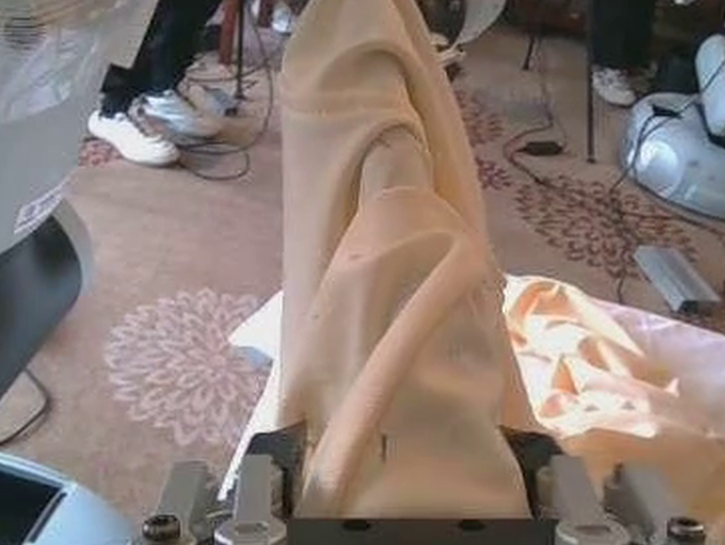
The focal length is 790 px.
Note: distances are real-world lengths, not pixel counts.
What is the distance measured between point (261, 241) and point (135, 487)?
0.80 meters

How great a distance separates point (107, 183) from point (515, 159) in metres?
1.38

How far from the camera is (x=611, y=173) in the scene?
2.77 m

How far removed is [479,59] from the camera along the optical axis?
344.1 centimetres

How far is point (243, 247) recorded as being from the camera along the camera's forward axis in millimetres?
1933

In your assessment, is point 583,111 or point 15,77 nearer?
point 15,77

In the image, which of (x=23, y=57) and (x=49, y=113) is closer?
(x=23, y=57)

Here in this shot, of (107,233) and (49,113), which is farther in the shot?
(107,233)

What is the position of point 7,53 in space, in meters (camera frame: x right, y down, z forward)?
(-0.157, -0.097, 0.344)

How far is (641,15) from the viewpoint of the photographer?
3.16 meters

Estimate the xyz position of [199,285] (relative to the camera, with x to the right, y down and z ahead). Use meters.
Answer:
(-0.368, 0.029, 1.771)

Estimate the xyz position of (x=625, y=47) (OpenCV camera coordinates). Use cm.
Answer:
(108.9, -93.3, 323.6)

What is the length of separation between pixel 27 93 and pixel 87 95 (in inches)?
2.75

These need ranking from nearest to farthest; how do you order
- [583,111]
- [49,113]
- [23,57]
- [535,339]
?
[23,57], [49,113], [535,339], [583,111]

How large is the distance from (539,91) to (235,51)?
50.85 inches

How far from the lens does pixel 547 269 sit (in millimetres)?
2181

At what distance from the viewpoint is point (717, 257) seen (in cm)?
244.6

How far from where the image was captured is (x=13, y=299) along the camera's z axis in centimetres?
52.4

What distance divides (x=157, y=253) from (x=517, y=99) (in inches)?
72.64

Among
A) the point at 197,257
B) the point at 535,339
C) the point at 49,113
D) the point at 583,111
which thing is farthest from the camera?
the point at 583,111

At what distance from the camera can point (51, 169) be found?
46.1 centimetres

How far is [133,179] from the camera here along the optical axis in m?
2.07

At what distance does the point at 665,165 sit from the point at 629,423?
218.3 centimetres
